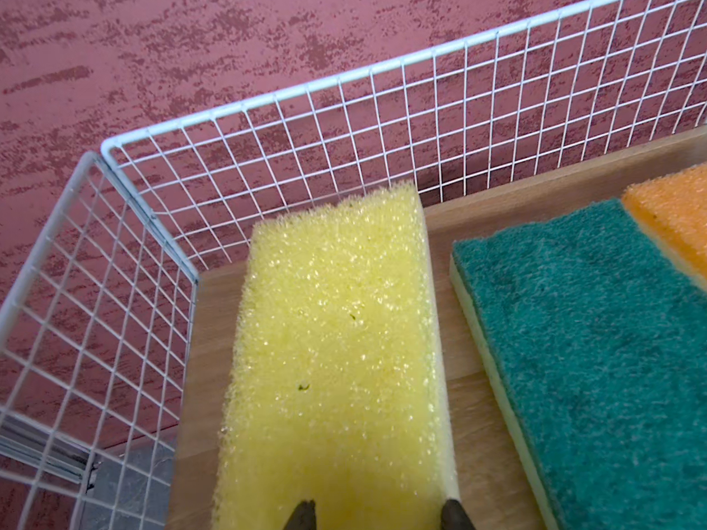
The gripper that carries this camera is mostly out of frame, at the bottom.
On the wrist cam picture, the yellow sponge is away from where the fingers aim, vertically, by 0.8 in up.
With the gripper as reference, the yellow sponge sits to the left.
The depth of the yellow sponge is 4.5 in.
